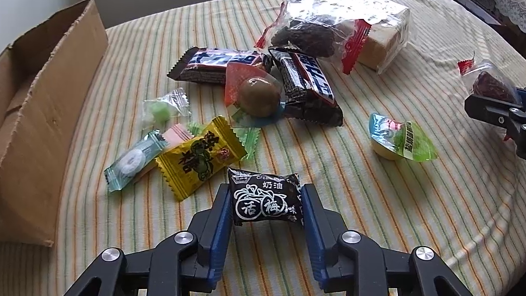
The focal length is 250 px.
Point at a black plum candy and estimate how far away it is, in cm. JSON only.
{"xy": [264, 202], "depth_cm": 10.4}
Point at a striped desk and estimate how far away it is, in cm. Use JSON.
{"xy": [413, 202], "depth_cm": 12.2}
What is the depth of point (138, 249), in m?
0.107
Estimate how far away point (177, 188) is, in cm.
12.8
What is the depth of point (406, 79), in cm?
19.4
